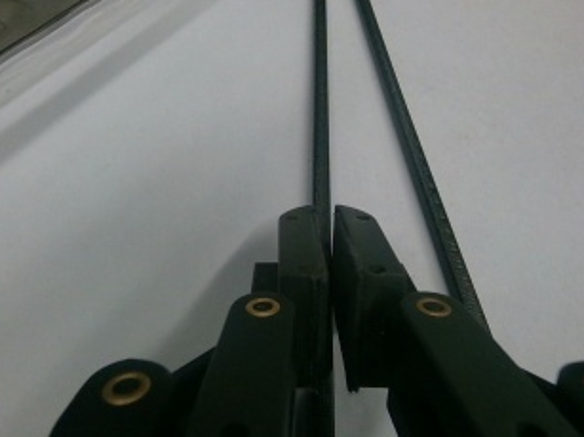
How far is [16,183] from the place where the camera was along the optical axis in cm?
11.6

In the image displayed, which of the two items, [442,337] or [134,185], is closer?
[442,337]

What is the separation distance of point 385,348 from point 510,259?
0.214 ft

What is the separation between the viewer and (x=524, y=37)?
0.528ft

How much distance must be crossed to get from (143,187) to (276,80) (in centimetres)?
5.8

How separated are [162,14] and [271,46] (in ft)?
0.137

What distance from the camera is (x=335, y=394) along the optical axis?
0.085m

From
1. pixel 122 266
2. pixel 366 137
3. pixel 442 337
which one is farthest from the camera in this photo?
pixel 366 137

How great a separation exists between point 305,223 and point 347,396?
1.46 inches

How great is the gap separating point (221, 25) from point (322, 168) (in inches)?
2.70

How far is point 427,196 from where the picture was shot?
127mm

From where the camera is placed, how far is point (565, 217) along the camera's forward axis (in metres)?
0.129

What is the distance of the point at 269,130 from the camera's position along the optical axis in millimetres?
132

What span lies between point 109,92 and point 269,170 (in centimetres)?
5.9

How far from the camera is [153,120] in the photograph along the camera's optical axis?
12.9 centimetres

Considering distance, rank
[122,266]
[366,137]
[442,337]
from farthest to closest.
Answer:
[366,137] → [122,266] → [442,337]

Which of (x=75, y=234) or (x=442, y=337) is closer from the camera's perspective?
(x=442, y=337)

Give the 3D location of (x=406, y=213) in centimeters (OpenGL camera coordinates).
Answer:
(3.4, 0.1, -12.4)

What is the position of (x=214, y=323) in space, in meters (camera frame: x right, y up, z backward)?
(-0.020, -0.027, -0.106)

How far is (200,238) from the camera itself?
0.377ft

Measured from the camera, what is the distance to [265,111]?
135 mm

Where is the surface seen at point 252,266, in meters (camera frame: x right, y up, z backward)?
(-0.011, -0.013, -0.113)
